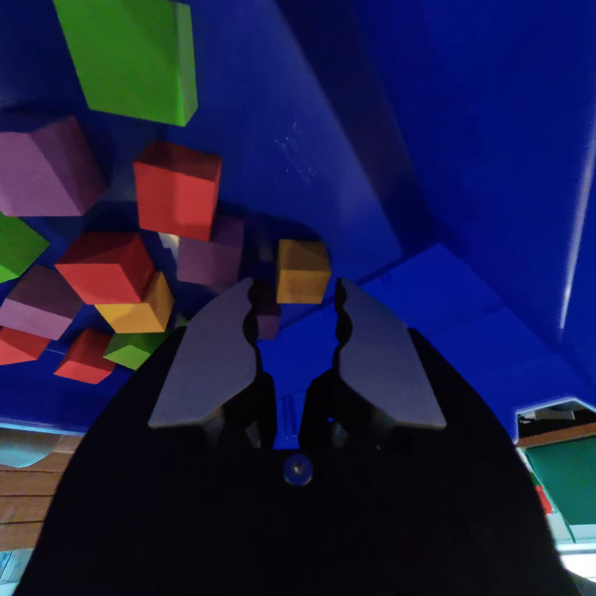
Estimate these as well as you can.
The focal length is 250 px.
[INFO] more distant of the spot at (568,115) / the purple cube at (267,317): purple cube at (267,317)
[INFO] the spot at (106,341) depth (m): 0.175
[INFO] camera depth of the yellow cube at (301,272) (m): 0.120
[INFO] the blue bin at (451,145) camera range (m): 0.077
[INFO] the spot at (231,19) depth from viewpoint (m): 0.076
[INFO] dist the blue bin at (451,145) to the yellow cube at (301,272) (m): 0.072
